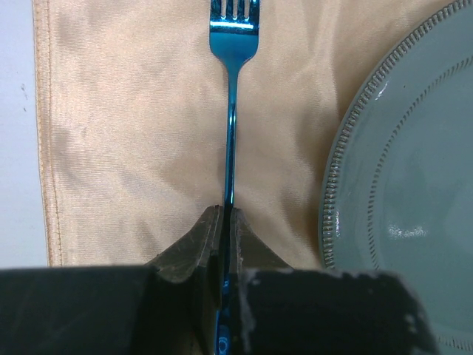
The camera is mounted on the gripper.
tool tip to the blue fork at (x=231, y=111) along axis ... 3.5 cm
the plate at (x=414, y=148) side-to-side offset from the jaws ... 9.3 cm right
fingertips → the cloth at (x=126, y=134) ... 6.5 cm
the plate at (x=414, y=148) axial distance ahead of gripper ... 2.4 cm
